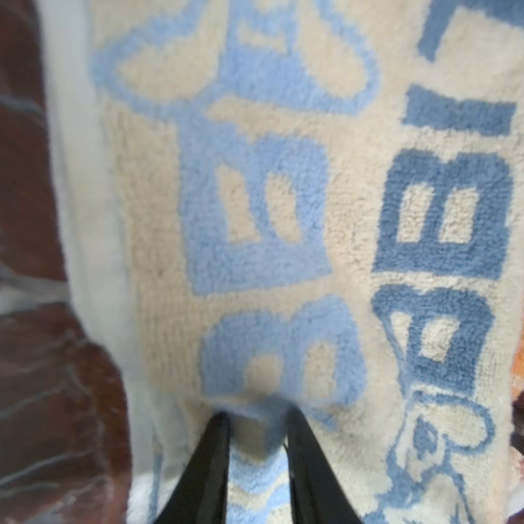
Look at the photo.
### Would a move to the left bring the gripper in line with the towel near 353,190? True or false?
False

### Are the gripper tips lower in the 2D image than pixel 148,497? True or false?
False

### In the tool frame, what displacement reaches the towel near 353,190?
Right by 2.7 cm, up by 6.8 cm and forward by 1.7 cm

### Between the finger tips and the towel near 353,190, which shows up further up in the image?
The towel near 353,190

